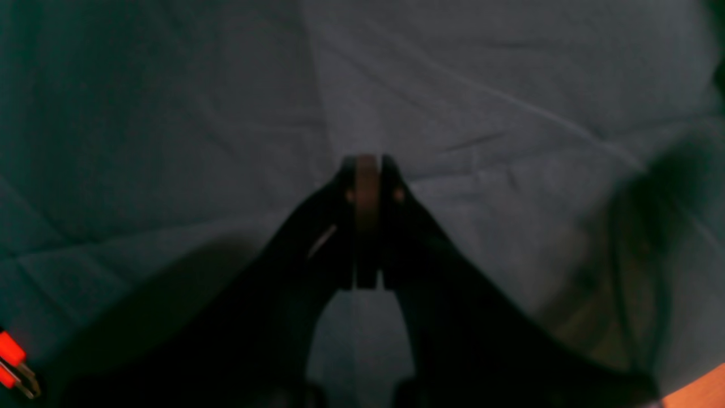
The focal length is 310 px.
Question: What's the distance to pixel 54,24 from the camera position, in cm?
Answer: 15.2cm.

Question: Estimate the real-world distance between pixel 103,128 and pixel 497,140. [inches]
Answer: 8.1in.

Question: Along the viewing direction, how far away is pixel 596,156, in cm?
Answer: 16.5cm.

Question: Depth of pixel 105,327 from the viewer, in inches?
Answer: 6.6in.

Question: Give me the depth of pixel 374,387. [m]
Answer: 0.174m.

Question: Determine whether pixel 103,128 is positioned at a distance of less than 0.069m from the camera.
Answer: No.

